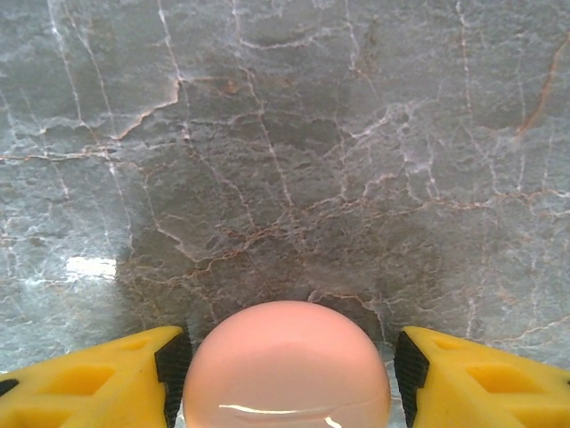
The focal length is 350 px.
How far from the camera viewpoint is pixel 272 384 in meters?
0.075

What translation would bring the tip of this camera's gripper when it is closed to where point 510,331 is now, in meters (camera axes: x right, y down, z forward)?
(0.060, -0.002, 0.001)

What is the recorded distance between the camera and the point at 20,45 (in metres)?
0.070

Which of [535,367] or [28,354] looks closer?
[535,367]

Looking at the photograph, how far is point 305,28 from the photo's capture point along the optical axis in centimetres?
7.1

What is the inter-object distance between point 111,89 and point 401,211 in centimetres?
7.0

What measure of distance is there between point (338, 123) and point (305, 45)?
0.057ft

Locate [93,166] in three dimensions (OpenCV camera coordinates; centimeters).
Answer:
(-4.4, -1.0, 7.8)

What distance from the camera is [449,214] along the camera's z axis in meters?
0.083

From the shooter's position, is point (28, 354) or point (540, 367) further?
point (28, 354)

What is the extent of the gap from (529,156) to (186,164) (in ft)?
0.258

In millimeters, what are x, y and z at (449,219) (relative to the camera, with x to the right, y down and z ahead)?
(39, 2, 84)

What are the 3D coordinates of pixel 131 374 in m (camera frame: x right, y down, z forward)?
(-0.030, 0.031, 0.066)

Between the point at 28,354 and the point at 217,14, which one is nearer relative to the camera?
the point at 217,14

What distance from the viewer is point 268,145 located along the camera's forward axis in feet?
0.254

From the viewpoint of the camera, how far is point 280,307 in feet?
0.266

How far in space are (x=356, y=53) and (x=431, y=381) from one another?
0.070 meters

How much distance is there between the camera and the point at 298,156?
0.257 ft

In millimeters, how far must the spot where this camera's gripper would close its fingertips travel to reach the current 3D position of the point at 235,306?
18

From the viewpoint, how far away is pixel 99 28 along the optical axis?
69mm

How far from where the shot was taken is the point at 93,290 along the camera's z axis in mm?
87

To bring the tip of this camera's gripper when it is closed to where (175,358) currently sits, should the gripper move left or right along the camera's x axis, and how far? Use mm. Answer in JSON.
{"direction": "left", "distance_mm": 29}

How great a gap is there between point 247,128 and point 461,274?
0.064 m
